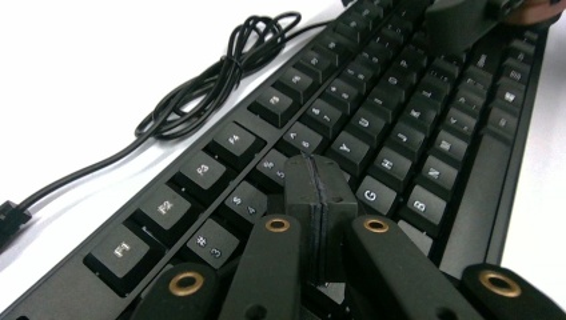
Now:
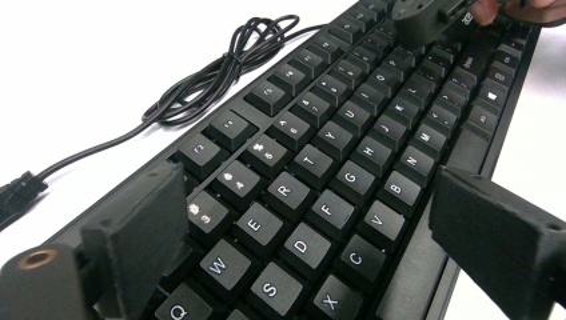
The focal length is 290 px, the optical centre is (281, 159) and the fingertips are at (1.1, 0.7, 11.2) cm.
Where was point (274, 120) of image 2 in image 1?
[283, 132]
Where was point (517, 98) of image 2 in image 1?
[533, 97]
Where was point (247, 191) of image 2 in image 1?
[259, 217]
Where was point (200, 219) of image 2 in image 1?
[210, 253]
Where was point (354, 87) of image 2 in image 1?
[365, 91]
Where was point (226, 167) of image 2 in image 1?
[234, 189]
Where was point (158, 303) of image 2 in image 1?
out of view
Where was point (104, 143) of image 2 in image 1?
[95, 164]
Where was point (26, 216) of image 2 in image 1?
[6, 254]
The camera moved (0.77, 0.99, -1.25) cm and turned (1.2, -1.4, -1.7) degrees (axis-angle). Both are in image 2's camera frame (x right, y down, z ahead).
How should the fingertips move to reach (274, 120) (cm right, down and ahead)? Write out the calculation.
Same point in image 1: (283, 132)
Lens distortion: small
With the camera's turn undone = (283, 132) rotated by (-1.2, 1.4, 1.7) degrees = (291, 138)
Shift in y = 138 − 120 = 18 px
Pixels from centre = 138 − 159 = -21 px
Depth = (focal length × move down − pixels from centre × move ahead) / shift = (290 × 0.99 − (-21) × (-1.25)) / 18 = (287.1 − 26.25) / 18 = 260.85 / 18 = 14.5 cm
Right of the camera = (x − centre x) × depth / focal length = (274 − 281) × 14.5 / 290 = -0.3 cm
Down from the camera = (y − centre y) × depth / focal length = (120 − 159) × 14.5 / 290 = -1.9 cm
Offset = (right, down, depth) − fingertips = (-0.3, -1.9, 14.5) − (1.1, 0.7, 11.2) = (-1.4, -2.6, 3.3) cm
Is that point where the fingertips would close? no
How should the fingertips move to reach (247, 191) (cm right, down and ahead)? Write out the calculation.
Same point in image 1: (259, 217)
Lens distortion: small
With the camera's turn undone = (259, 217) rotated by (-1.2, 1.4, 1.7) degrees = (264, 223)
Shift in y = 223 − 191 = 32 px
Pixels from centre = 223 − 159 = 64 px
Depth = (focal length × move down − pixels from centre × move ahead) / shift = (290 × 0.99 − 64 × (-1.25)) / 32 = (287.1 − (-80)) / 32 = 367.1 / 32 = 11.5 cm
Right of the camera = (x − centre x) × depth / focal length = (247 − 281) × 11.5 / 290 = -1.3 cm
Down from the camera = (y − centre y) × depth / focal length = (191 − 159) × 11.5 / 290 = 1.3 cm
Offset = (right, down, depth) − fingertips = (-1.3, 1.3, 11.5) − (1.1, 0.7, 11.2) = (-2.4, 0.6, 0.3) cm
Is that point where the fingertips would close? maybe
